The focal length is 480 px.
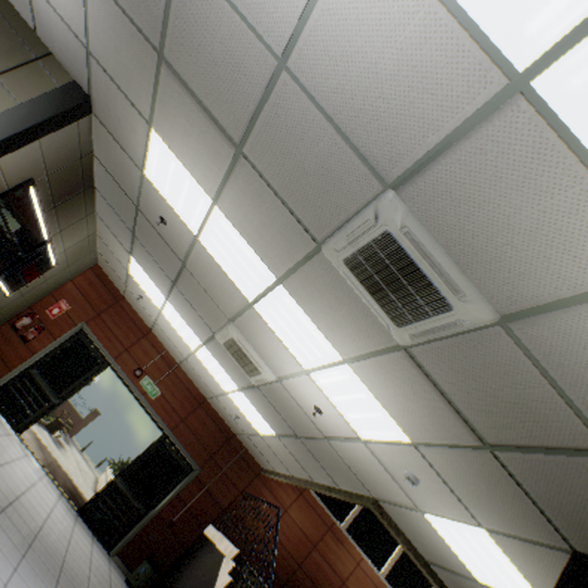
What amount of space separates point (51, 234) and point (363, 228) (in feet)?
21.1

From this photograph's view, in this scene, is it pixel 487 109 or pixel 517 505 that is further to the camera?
pixel 517 505

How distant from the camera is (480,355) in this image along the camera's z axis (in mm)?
3191

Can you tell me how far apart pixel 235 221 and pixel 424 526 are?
13.7ft

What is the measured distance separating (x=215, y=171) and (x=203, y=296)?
275 centimetres

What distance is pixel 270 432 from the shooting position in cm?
852

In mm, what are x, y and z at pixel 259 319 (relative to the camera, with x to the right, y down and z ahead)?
(-413, 275, 5602)

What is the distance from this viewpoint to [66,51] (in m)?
4.88

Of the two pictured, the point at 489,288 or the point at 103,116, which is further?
the point at 103,116

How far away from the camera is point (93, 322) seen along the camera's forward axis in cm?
1048

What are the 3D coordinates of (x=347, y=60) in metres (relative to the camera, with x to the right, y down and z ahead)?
(0.28, -1.24, 2.43)

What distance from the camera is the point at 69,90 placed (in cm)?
512

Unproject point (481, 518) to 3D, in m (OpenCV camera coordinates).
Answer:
(1.71, 2.04, 4.66)

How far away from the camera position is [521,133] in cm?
205

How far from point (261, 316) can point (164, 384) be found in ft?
19.7

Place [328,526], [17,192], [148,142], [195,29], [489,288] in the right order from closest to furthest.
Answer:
1. [489,288]
2. [195,29]
3. [148,142]
4. [17,192]
5. [328,526]

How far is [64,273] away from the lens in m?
9.82

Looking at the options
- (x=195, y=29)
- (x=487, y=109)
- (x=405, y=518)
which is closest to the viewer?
(x=487, y=109)

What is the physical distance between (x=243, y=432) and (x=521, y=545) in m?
6.58

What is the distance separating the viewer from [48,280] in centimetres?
950

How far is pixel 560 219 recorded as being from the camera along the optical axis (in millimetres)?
2190

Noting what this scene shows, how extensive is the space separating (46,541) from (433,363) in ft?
18.3

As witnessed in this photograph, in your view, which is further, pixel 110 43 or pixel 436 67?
pixel 110 43
